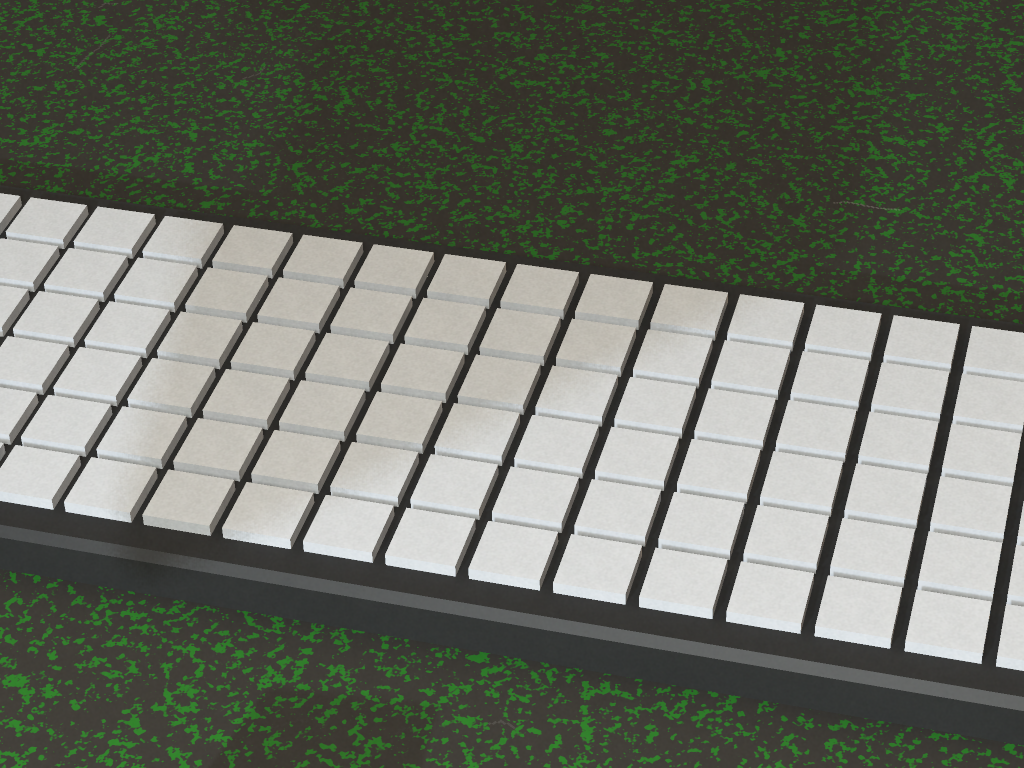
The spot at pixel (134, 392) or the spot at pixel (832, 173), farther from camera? the spot at pixel (832, 173)
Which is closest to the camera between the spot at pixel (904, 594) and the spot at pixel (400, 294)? the spot at pixel (904, 594)
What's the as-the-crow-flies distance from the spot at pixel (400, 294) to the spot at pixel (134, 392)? about 7.2 centimeters
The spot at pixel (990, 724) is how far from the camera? about 52.0 centimeters
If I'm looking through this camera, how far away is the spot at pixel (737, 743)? about 52.6 centimeters
